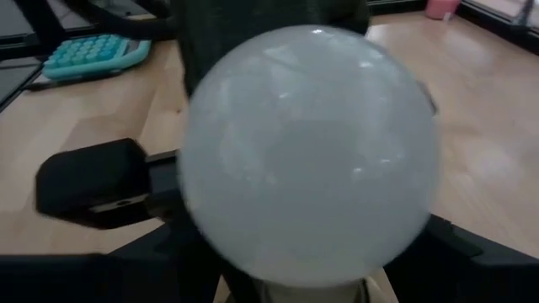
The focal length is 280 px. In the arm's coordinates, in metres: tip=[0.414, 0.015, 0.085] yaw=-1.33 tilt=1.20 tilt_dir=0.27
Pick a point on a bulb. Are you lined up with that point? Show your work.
Bulb: at (309, 155)
Where the gripper would land if it went straight down: (298, 200)
Error right in the picture ~ 0.001 m
Error up in the picture ~ -0.025 m, after correcting for the viewing angle (in raw pixels, the point is above the landing spot)
Picture right, in the arm's axes = (cos(yaw), sin(yaw)) = (cos(-1.33), sin(-1.33)) = (0.238, -0.971)
Picture up, in the arm's axes = (-sin(yaw), cos(yaw)) = (0.971, 0.238)
Move = error right * picture right + error up * picture up = 0.001 * (0.238, -0.971) + (-0.025) * (0.971, 0.238) = (-0.024, -0.007) m
New position = tip + move = (0.414, 0.015) + (-0.024, -0.007) = (0.390, 0.008) m
Distance to move = sqrt((-0.024)**2 + (-0.007)**2) = 0.025 m
Lined up (within 0.02 m)? 0.025 >= 0.02, so no
